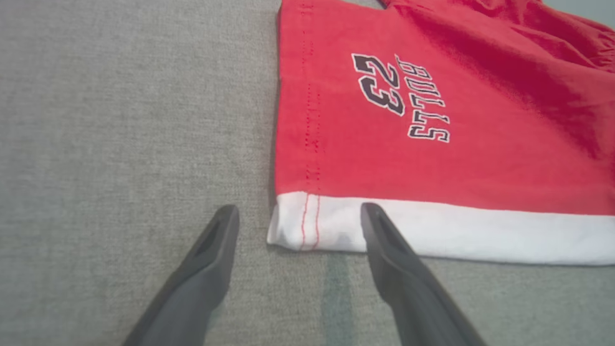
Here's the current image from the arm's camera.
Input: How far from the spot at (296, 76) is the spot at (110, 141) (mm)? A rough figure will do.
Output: 88 millimetres.
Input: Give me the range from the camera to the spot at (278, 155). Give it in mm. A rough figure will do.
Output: 127 millimetres.
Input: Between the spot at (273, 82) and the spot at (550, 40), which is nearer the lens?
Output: The spot at (273, 82).
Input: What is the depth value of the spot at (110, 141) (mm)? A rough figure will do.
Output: 114 millimetres.
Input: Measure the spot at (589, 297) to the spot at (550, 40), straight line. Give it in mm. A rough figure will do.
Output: 214 millimetres.
